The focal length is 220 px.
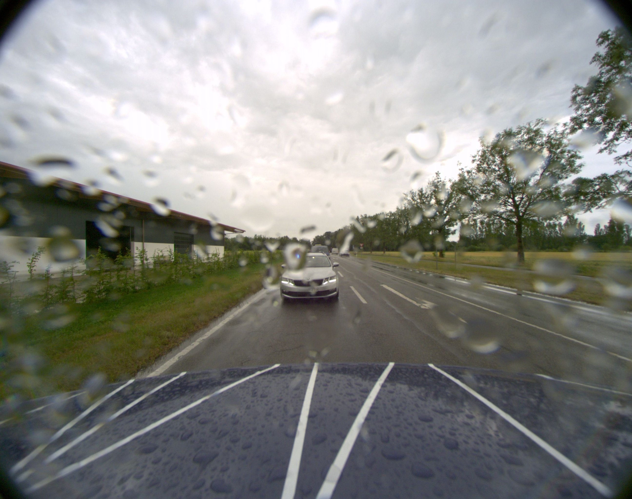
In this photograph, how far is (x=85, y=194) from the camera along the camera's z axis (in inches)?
871

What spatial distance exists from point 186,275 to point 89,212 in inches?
802

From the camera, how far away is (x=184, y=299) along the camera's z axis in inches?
349

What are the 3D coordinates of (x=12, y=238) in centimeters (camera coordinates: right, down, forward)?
(-2369, -103, 1722)

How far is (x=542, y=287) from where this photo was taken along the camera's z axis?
32.5ft

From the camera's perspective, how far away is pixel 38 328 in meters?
5.47

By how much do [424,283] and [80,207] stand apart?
31.6m

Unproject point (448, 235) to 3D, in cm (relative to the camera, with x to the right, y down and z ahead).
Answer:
(1872, -240, 3171)

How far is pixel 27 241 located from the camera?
18121 mm

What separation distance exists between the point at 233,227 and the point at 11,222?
32.3m

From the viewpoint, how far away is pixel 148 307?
799 cm

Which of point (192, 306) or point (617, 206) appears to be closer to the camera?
point (192, 306)

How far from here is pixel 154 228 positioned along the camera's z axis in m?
32.3

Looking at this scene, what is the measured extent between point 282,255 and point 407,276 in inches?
1420

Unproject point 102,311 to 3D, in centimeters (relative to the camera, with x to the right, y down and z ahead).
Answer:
(-683, 190, 707)

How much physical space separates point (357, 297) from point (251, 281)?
6.57 meters

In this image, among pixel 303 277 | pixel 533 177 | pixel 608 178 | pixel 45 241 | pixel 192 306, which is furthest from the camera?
pixel 45 241

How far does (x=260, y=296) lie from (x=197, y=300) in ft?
7.98

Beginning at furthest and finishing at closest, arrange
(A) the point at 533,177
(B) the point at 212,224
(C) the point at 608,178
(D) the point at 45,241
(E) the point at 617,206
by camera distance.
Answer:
(B) the point at 212,224, (D) the point at 45,241, (A) the point at 533,177, (E) the point at 617,206, (C) the point at 608,178

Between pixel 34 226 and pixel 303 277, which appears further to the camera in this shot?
pixel 34 226

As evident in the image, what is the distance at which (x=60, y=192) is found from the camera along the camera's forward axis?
20.5 m

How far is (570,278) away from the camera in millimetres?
13314
